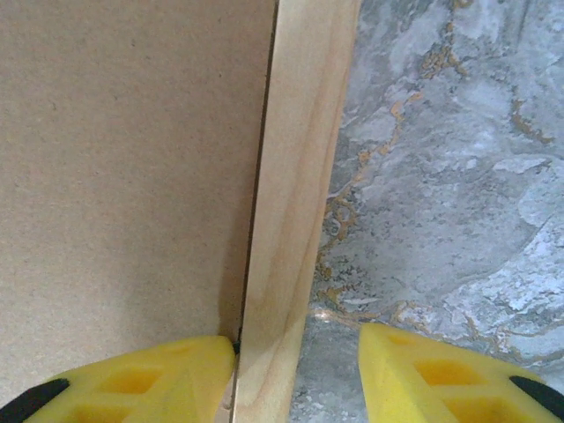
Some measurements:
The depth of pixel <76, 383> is 63 millimeters.
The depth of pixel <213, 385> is 91 millimeters.
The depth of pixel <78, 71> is 81 millimeters.
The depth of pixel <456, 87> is 85 millimeters.
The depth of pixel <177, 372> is 67 millimeters.
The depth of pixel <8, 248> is 93 millimeters.
